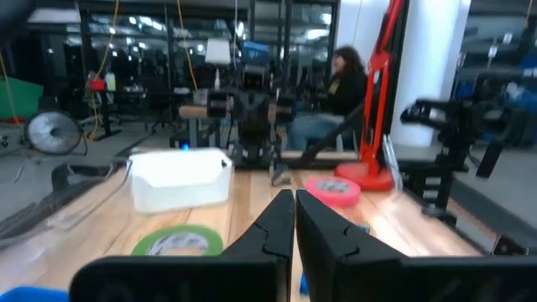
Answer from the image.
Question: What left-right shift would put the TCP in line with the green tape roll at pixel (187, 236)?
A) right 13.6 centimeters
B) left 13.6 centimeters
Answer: B

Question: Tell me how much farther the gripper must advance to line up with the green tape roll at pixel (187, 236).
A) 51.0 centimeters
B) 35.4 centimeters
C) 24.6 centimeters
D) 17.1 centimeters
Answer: C

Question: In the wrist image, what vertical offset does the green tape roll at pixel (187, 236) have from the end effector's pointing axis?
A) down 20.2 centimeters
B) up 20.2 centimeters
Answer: A

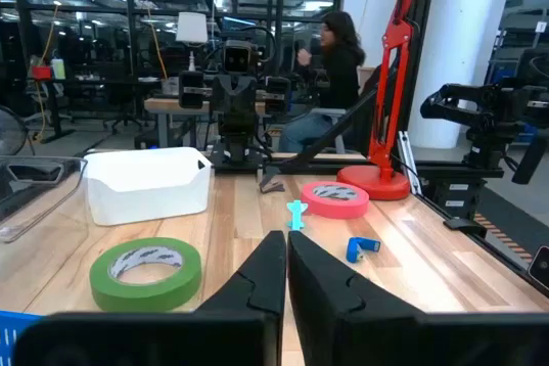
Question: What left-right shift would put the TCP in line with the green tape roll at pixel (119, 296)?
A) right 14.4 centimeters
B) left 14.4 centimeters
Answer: B

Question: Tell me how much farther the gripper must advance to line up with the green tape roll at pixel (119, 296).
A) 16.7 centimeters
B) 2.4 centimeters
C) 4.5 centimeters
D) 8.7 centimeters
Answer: A

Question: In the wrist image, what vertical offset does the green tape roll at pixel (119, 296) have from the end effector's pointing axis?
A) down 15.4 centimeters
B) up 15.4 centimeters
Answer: A

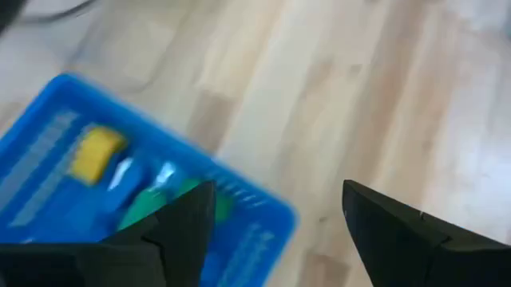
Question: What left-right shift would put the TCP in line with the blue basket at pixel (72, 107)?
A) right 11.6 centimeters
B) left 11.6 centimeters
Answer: B

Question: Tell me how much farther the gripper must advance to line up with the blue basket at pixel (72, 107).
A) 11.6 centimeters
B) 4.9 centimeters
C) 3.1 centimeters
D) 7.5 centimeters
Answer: B

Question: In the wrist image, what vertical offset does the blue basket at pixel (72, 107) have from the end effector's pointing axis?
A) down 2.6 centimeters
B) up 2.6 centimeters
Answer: B

